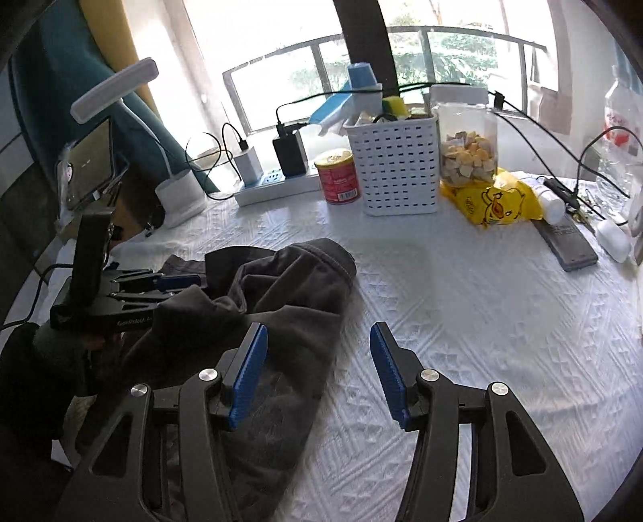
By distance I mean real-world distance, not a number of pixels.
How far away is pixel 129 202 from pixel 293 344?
509 millimetres

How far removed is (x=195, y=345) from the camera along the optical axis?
181 millimetres

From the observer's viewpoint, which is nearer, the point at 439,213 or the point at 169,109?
the point at 439,213

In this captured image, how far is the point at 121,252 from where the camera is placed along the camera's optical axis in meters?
0.41

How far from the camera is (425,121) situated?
0.638 ft

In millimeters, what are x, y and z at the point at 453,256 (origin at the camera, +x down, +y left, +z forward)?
(-6, -130, 216)

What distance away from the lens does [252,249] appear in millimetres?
260

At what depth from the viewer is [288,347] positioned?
17.0cm

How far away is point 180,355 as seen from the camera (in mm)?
182

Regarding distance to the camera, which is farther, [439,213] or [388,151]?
[439,213]

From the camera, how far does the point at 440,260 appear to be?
8.57 inches

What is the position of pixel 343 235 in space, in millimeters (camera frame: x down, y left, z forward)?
(-31, -28, 282)

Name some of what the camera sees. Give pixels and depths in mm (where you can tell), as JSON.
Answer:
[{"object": "yellow bag", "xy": [494, 200], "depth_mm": 201}, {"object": "grey slab", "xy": [570, 245]}, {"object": "snack jar", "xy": [468, 145], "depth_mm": 207}]

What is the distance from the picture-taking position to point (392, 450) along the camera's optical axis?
0.12 metres

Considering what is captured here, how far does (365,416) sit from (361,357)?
4.6 centimetres

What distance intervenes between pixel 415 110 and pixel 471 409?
0.866 feet

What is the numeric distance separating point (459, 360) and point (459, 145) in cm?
21.1

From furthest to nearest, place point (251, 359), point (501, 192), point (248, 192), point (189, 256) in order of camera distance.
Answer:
point (248, 192), point (189, 256), point (501, 192), point (251, 359)
